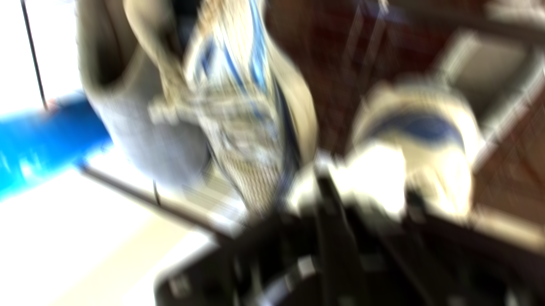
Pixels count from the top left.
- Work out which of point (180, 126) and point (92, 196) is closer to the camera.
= point (180, 126)
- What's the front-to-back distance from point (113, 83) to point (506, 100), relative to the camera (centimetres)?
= 5.4
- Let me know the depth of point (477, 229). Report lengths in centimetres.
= 11.0
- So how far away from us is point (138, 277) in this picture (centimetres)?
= 108.0
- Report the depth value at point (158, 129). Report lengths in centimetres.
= 26.4
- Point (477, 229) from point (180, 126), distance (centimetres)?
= 23.5
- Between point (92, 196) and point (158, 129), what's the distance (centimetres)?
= 87.7
